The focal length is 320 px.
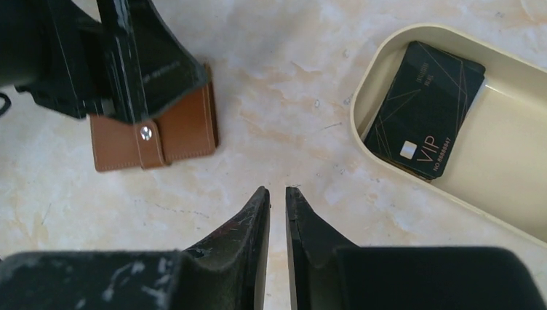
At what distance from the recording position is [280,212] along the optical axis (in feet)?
0.841

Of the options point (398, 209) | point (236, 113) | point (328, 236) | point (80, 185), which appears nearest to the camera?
point (328, 236)

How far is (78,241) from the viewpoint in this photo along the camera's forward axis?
285 mm

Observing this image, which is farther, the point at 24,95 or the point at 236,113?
the point at 24,95

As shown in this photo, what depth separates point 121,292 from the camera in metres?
0.032

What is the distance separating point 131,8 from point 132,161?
132 mm

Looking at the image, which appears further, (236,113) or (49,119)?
(49,119)

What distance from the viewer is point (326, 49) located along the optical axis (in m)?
0.256

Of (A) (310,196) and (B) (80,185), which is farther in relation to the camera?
(B) (80,185)

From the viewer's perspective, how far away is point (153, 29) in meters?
0.190

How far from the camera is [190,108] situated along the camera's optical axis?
256 millimetres

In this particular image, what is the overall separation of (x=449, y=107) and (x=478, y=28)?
0.263ft

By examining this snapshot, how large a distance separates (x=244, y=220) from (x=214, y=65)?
20.0 centimetres

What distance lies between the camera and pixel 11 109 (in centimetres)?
30.4

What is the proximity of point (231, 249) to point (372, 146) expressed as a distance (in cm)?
16.5

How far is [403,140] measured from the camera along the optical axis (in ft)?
0.711

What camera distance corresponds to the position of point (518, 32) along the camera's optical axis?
23.1 cm

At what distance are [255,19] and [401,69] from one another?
0.130 m

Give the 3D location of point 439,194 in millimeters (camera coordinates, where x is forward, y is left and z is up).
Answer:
(235, -128, -30)

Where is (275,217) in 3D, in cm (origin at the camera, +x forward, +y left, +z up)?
(25.7, -0.2, -5.1)

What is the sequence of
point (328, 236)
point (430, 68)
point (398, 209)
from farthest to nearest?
point (398, 209) > point (430, 68) > point (328, 236)

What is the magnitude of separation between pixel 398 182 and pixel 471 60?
0.332ft

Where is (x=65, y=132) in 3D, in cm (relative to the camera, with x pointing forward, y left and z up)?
(29.3, 19.0, 2.1)
